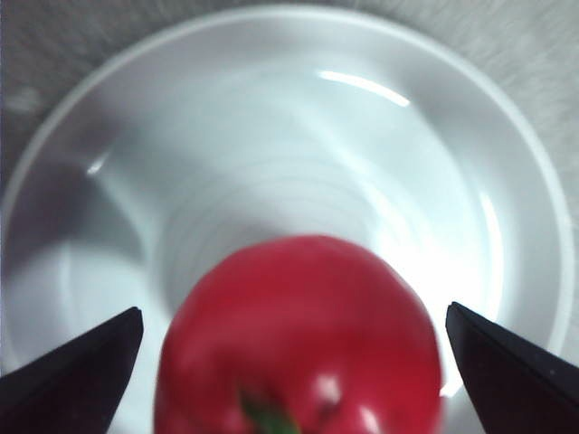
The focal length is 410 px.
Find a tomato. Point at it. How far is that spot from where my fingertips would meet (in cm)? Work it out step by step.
Where the fingertips would meet: pixel (299, 316), depth ≈ 12.3 cm
Tomato: pixel (298, 339), depth ≈ 9.0 cm
Ahead = object depth − fingertip depth = 9.0 − 12.3 = -3.3 cm
Right of the fingertips ≈ 0.0 cm
Down from the fingertips ≈ -0.3 cm
Straight-line distance = √(ahead² + right² + down²) = √((-3.3)² + 0.0² + (-0.3)²) = 3.3 cm
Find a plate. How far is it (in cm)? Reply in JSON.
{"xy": [507, 154], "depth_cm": 13.3}
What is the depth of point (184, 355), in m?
0.097
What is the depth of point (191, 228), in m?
0.144
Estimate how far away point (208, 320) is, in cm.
9.8
